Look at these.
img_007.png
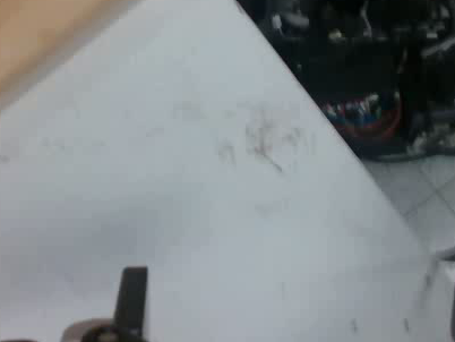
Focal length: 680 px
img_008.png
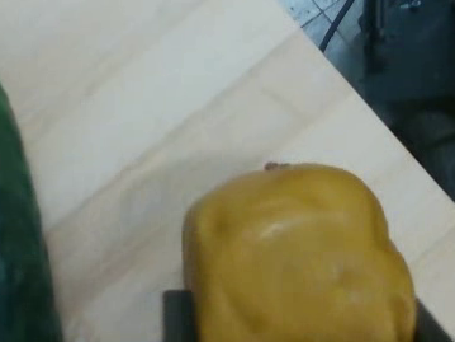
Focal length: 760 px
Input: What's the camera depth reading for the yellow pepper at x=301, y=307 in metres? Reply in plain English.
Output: From where the picture was taken, the yellow pepper at x=301, y=307 is about 0.164 m away.
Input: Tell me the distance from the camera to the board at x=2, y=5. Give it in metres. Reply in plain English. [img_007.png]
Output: The z-distance from the camera to the board at x=2, y=5 is 0.343 m.
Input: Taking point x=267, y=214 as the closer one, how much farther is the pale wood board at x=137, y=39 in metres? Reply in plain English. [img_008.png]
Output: Relative to point x=267, y=214, the pale wood board at x=137, y=39 is further back by 0.056 m.
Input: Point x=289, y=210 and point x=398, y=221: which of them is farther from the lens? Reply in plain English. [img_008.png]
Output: Checking point x=289, y=210 against point x=398, y=221, the farther from the camera turns out to be point x=398, y=221.
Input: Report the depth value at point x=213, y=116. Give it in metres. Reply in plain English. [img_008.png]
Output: From where the picture was taken, point x=213, y=116 is about 0.226 m away.
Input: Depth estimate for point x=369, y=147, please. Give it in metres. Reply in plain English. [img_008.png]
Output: Along the camera's viewing axis, point x=369, y=147 is 0.227 m out.
